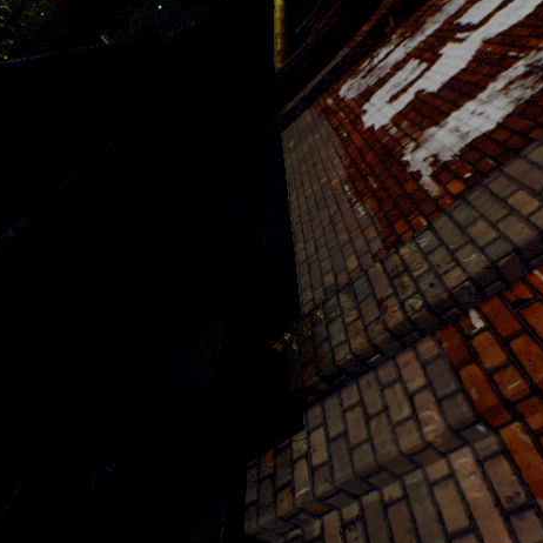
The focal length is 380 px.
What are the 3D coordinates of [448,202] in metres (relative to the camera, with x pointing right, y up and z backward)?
(0.98, 0.38, -1.97)

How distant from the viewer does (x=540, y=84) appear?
201 cm

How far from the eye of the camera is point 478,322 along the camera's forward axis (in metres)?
1.30

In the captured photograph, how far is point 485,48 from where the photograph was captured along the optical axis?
2.74 metres

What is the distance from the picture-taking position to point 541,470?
41.6 inches

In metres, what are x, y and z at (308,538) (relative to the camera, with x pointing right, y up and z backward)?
(0.15, -1.02, -1.48)

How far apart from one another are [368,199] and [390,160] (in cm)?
40

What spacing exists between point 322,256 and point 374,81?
110 inches

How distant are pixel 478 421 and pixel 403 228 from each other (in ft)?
3.97

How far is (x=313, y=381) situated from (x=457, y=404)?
0.63 meters

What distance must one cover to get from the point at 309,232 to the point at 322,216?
0.16 m

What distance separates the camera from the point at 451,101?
2618mm

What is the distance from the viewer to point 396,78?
375cm

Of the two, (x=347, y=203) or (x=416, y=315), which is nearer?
(x=416, y=315)

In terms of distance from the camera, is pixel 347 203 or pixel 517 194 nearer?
pixel 517 194

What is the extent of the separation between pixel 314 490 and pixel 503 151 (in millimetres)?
1878

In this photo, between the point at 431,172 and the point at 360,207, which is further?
the point at 360,207

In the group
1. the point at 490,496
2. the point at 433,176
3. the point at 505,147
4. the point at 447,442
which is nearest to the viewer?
the point at 490,496

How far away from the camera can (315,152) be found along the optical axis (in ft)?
13.5

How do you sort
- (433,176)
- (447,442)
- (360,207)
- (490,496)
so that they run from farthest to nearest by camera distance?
(360,207)
(433,176)
(447,442)
(490,496)

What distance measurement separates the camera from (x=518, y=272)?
132 cm

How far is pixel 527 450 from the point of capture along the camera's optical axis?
111cm

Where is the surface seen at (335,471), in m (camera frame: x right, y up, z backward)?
(0.24, -0.72, -1.38)
